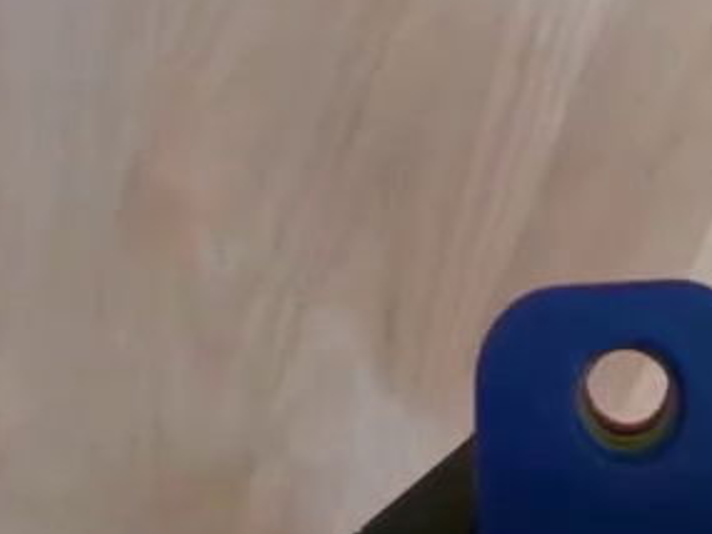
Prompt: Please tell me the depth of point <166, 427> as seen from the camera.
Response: approximately 224 mm

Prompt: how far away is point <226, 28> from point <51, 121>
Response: approximately 44 mm

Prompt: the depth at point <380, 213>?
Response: approximately 202 mm

